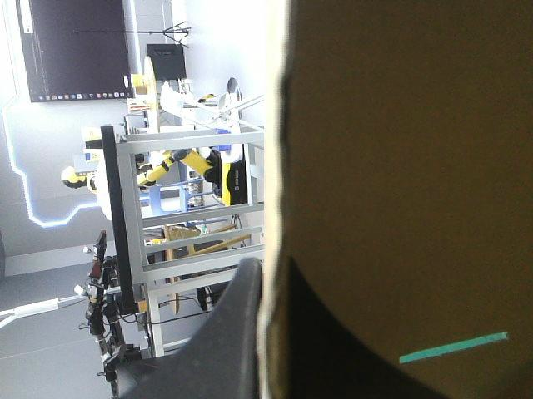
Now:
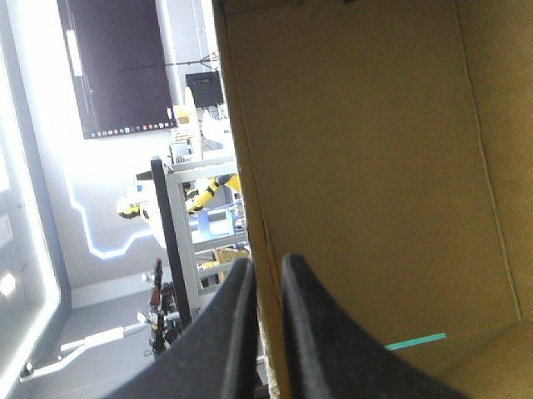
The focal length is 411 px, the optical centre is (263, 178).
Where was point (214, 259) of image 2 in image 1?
[163, 236]
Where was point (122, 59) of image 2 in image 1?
[78, 18]
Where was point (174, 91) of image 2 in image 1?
[133, 59]
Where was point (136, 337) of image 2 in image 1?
[72, 310]
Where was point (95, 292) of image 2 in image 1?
[32, 260]
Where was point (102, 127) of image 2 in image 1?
[52, 91]
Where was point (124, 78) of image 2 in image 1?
[80, 39]
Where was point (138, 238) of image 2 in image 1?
[83, 208]
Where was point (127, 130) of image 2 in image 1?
[78, 96]
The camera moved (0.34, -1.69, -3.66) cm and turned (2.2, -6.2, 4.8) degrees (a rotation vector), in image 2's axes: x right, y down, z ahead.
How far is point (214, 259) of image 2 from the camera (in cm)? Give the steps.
Same point in image 1: (163, 236)
Lens distortion: small
With the camera's turn undone = (163, 236) rotated by (-2.2, 6.2, -4.8) degrees = (214, 257)
Disparity in y = 257 - 259 = -2 px, too small to triangulate
Depth ≈ 320.8 cm
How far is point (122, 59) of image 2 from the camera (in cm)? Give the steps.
Same point in image 1: (78, 18)
Lens distortion: small
With the camera's turn undone = (78, 18) rotated by (-2.2, 6.2, -4.8) degrees = (120, 55)
Disparity in y = 55 - 59 = -4 px, too small to triangulate
Depth ≈ 472.8 cm
